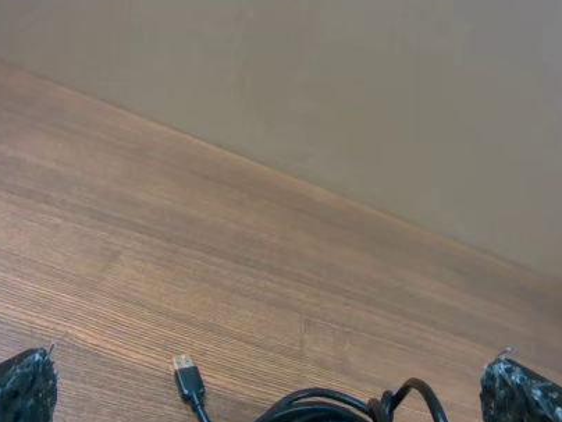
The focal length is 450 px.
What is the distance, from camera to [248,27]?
21.62 inches

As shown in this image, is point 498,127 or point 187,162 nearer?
point 187,162

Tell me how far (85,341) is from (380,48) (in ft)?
1.518

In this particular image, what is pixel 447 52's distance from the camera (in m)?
0.555

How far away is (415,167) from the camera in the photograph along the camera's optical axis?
0.627m

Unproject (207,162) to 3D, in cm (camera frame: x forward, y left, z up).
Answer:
(56.4, 9.1, 6.0)

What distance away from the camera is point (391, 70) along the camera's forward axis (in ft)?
1.860

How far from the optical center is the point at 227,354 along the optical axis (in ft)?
1.045

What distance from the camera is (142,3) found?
1.775ft

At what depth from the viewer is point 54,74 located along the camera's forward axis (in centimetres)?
58.4

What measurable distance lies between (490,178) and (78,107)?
0.552 meters

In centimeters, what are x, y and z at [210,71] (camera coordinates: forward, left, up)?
(57.6, 9.0, 17.7)

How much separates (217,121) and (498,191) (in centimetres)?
40.4

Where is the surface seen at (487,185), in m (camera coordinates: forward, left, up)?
(0.635, -0.290, 0.035)

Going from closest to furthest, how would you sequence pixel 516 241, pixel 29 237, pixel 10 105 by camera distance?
pixel 29 237 < pixel 10 105 < pixel 516 241

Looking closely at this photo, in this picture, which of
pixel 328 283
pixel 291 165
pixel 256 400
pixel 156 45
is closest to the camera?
pixel 256 400

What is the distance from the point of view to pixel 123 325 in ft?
1.000

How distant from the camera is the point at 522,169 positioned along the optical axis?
621mm

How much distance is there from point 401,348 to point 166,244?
0.229 metres

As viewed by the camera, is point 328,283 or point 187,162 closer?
point 328,283

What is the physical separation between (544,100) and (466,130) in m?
0.100

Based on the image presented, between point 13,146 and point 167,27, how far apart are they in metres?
0.236

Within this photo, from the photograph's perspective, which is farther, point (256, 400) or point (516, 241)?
point (516, 241)
